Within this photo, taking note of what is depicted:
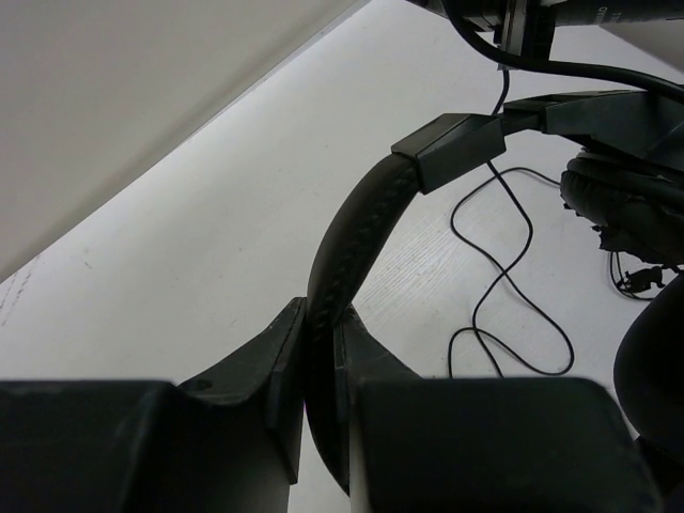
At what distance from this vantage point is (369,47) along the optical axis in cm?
66.2

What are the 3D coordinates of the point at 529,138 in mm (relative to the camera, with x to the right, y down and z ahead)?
(259, -174, 582)

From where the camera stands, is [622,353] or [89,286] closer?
[622,353]

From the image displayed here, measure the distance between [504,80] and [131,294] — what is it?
1.889ft

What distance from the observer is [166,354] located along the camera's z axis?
0.52 meters

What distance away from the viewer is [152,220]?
588 millimetres

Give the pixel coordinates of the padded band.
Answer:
(358, 219)

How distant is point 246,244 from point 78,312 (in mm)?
239

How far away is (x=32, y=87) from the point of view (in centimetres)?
44.6

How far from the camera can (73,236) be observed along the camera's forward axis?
58.9 centimetres

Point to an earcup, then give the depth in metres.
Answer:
(631, 203), 0.116 metres

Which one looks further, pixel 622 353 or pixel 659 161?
pixel 622 353

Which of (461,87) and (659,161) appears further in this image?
(461,87)

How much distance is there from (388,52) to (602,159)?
0.61m

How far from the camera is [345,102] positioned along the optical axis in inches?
24.80

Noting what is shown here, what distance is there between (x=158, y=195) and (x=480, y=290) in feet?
1.52

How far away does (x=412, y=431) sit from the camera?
1.31 inches

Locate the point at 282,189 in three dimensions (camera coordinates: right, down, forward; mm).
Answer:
(-87, -102, 588)

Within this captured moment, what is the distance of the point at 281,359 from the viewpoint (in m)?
0.09
